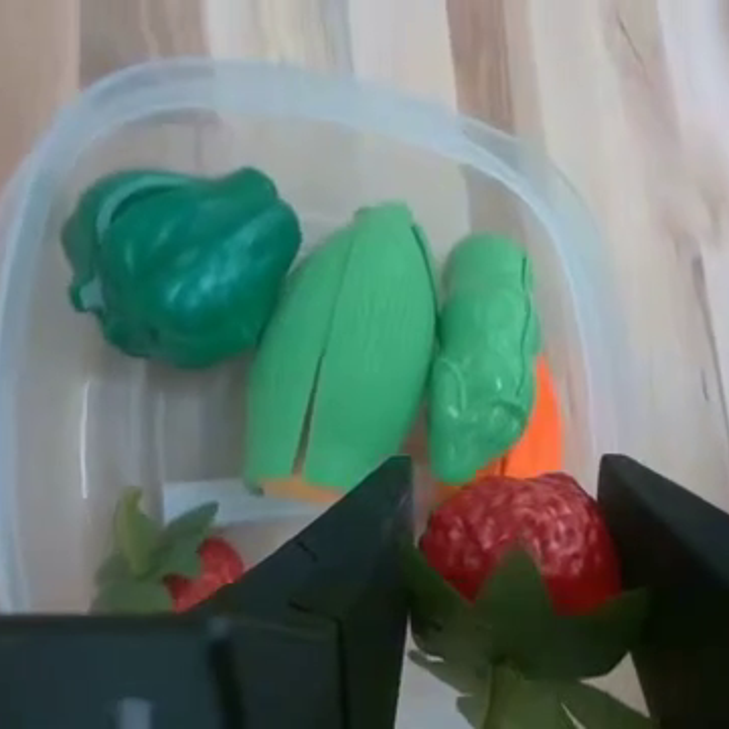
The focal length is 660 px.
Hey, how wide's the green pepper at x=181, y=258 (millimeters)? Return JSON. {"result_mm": 51}
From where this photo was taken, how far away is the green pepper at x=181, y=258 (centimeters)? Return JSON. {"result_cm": 15}
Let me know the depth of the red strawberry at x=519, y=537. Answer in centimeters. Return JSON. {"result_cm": 9}
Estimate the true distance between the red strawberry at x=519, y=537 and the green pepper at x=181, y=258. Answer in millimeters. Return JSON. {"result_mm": 105}
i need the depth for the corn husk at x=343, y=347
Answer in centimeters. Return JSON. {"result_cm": 16}
